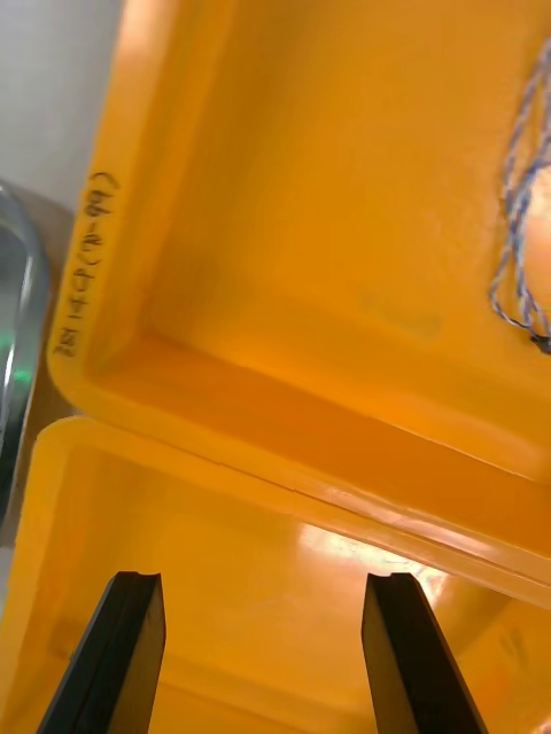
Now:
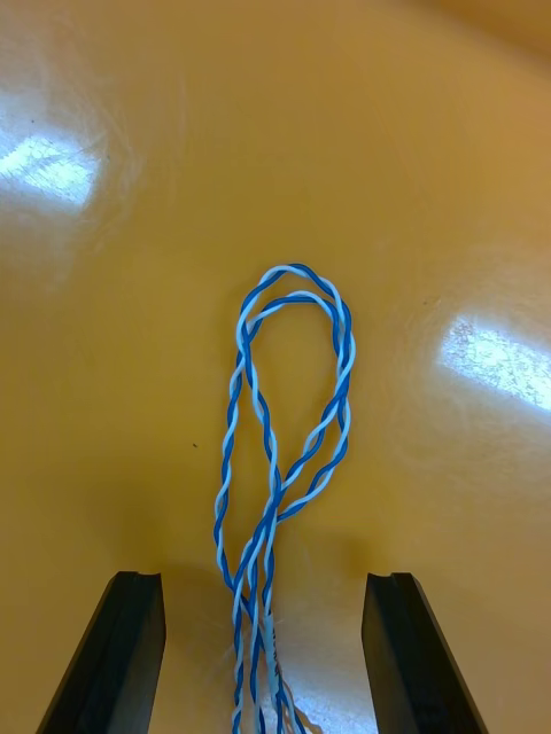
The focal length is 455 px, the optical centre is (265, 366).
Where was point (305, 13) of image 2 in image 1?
out of view
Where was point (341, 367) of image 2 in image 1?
out of view
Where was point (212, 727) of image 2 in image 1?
[480, 295]
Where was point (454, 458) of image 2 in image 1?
out of view
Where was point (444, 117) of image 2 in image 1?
out of view
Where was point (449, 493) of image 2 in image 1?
out of view
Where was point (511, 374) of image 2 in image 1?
out of view
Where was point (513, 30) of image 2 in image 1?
out of view
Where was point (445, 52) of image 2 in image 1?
out of view
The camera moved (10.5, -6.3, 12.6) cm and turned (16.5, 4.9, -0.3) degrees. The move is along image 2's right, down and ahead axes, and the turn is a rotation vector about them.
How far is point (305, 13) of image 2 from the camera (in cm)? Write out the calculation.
Same point in image 1: out of view, so can't triangulate
Depth ≈ 9.6 cm
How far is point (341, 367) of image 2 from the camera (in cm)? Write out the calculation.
Same point in image 1: out of view, so can't triangulate
Depth ≈ 10.5 cm
